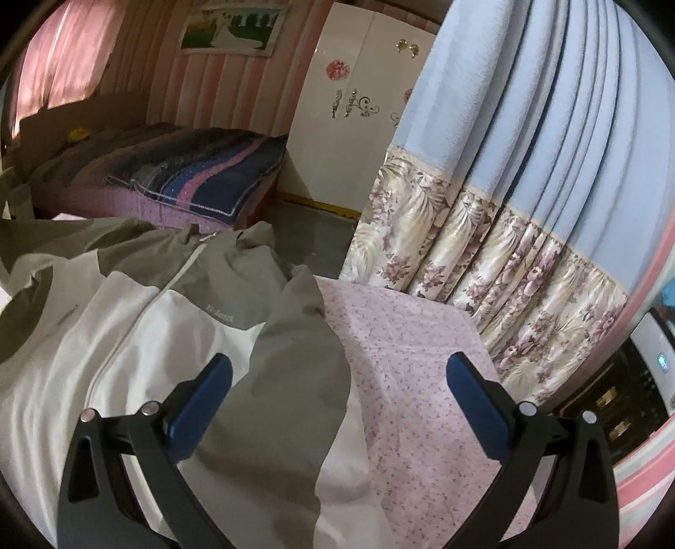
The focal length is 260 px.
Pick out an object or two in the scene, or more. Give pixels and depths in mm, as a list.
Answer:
- blue curtain (527,148): 330 mm
- pink floral tablecloth (414,372): 337 mm
- bed (190,178): 1139 mm
- zipper (192,258): 378 mm
- small logo (220,315): 321 mm
- jacket (139,338): 221 mm

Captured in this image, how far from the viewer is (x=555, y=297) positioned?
1.412ft

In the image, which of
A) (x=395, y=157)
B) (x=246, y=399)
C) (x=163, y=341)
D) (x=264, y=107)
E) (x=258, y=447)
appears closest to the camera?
(x=258, y=447)

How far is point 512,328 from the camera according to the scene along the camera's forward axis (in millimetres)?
524

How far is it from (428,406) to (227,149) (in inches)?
82.49

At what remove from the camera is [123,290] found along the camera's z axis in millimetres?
263

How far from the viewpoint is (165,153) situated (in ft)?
4.472

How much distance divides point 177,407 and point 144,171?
1.562m

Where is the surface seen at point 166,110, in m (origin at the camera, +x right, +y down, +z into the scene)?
(-2.190, -2.141, 2.262)

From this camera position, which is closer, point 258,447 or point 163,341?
point 258,447

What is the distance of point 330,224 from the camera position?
240.1cm

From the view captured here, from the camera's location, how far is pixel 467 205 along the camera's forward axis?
394 millimetres

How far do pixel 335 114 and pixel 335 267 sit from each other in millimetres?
1445

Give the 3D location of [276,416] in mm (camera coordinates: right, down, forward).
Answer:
(-49, 109, 180)

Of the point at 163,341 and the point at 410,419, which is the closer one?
the point at 163,341

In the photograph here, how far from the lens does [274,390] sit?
0.199 meters

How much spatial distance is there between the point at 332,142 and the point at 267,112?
101.6 cm

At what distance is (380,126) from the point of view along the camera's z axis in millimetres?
2125
